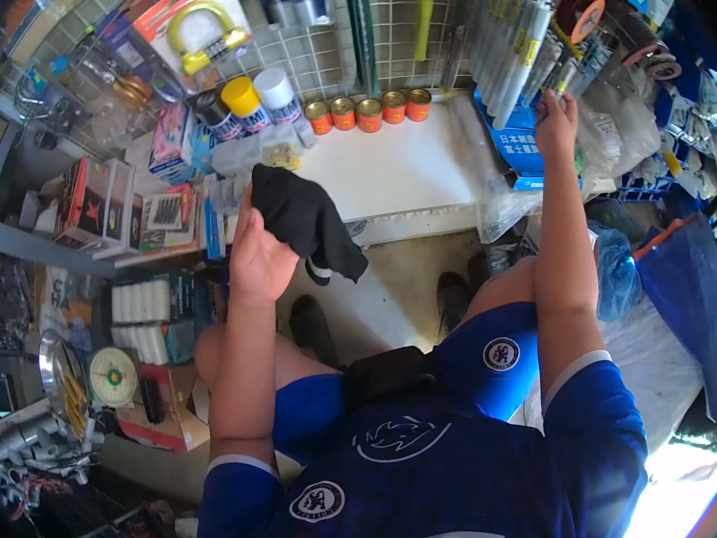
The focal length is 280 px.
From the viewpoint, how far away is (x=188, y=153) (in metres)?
0.467

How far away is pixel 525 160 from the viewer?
500 mm

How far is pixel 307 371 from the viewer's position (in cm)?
47.5

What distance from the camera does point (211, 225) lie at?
1.814ft

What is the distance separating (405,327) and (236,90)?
2.663 ft

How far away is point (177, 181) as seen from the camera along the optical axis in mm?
559

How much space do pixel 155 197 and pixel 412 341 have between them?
0.862 m

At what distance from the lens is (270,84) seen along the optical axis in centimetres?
40.1

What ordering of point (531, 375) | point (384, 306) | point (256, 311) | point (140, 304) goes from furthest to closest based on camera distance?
point (384, 306)
point (140, 304)
point (531, 375)
point (256, 311)

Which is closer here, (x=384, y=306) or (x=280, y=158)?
(x=280, y=158)

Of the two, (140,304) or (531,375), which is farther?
(140,304)

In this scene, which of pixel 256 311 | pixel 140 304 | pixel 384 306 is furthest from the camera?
pixel 384 306

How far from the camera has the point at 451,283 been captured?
844 mm

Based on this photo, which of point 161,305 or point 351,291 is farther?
point 351,291

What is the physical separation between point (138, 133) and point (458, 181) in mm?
797

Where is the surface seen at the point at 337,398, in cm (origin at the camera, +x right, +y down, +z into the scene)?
(-3.6, 23.1, 45.6)

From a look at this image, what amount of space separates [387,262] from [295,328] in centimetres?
37.1

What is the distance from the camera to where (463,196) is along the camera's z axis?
0.554m

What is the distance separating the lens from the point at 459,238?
0.854 m

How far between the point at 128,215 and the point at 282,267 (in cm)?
55.2

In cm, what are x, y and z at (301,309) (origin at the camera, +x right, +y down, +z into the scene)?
(-18.7, 13.6, 89.9)

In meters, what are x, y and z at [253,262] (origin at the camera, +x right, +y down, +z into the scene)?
(-0.117, -0.006, 0.291)

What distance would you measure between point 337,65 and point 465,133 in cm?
32.7
